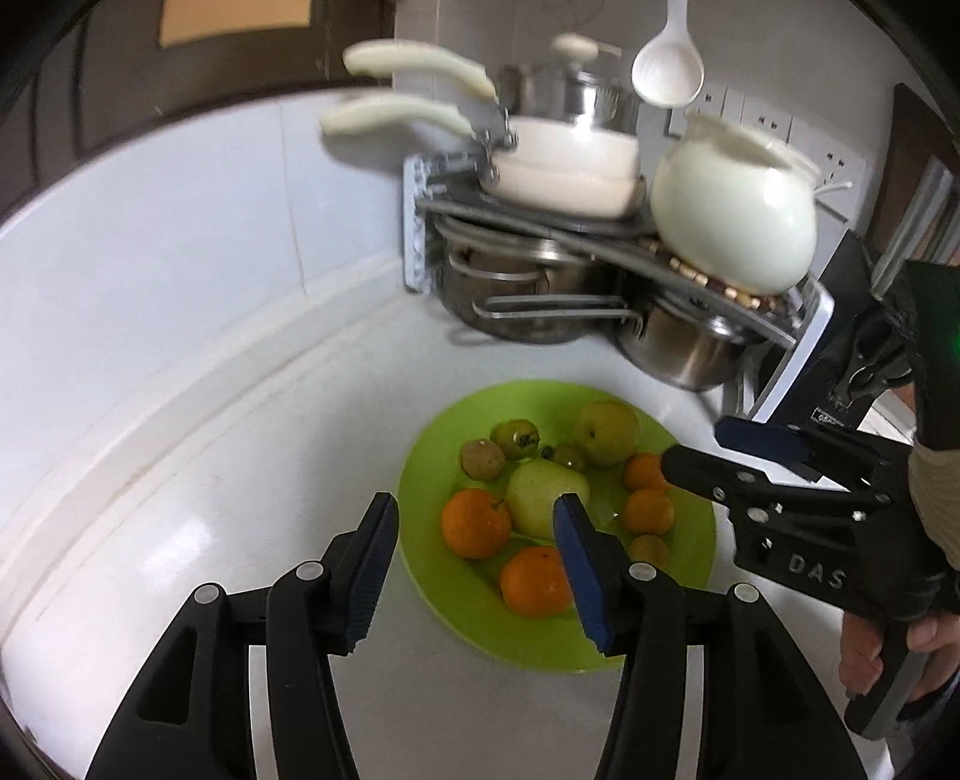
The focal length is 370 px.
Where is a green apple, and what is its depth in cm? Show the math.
Location: (538, 483)
Edge pixels: (530, 536), (559, 465)
Apparent size = √((559 - 530)² + (536 - 465)²) = 77 px
Physical size ≈ 4.4 cm
Depth = focal length · physical size / apparent size = 370 · 4.4 / 77 = 21.1 cm
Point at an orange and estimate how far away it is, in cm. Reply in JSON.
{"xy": [534, 586], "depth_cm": 16.7}
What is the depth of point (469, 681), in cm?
16.0
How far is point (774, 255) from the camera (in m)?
0.18
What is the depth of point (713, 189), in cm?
18.3
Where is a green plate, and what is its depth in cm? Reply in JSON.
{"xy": [461, 591], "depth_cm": 18.4}
